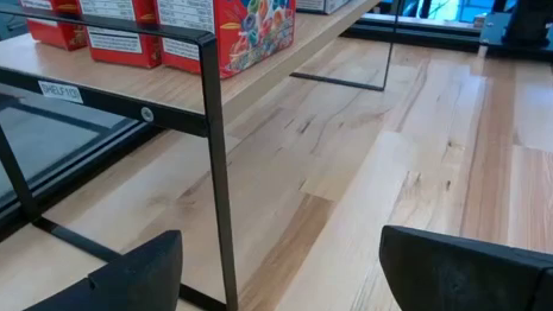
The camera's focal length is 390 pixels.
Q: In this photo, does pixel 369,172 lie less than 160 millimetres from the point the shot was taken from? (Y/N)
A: N
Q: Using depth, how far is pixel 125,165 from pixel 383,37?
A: It comes to 546 millimetres.
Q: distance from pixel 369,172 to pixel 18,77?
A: Roughly 302 millimetres.
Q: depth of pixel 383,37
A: Looks like 742 millimetres.
